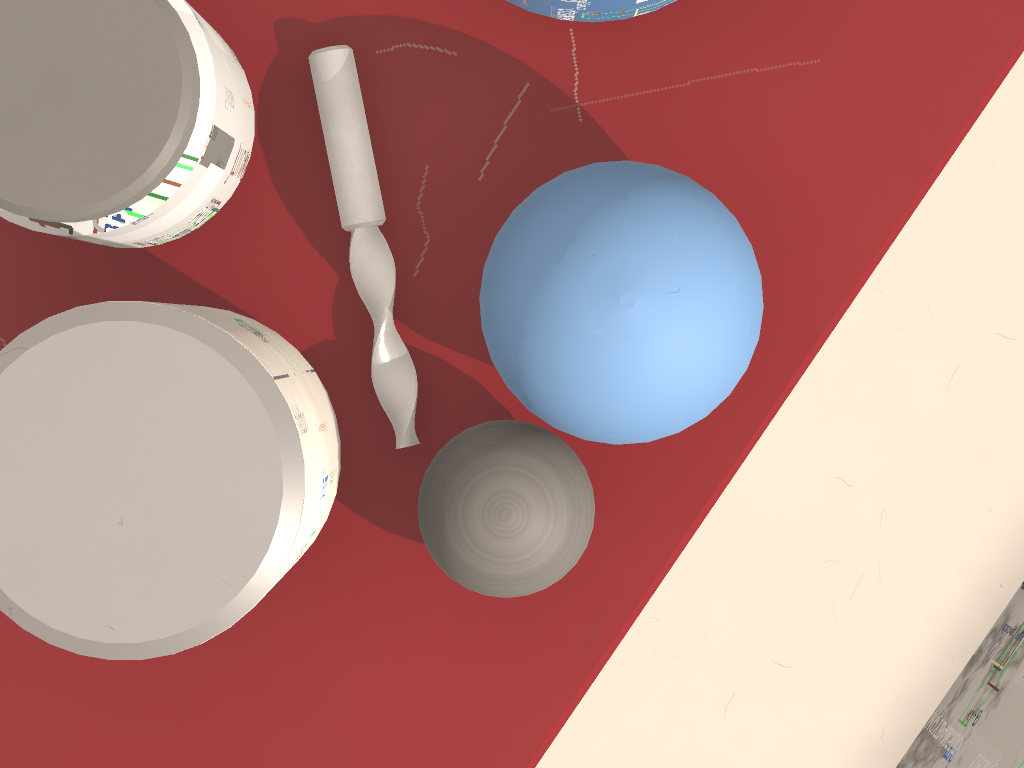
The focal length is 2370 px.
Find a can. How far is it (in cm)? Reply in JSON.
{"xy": [155, 474], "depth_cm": 48.2}
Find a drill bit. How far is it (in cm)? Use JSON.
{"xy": [365, 230], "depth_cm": 58.2}
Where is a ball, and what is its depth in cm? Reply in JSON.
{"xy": [506, 508], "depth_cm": 55.0}
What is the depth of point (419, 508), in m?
0.566
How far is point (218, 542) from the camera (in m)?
0.483
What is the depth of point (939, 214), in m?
1.515
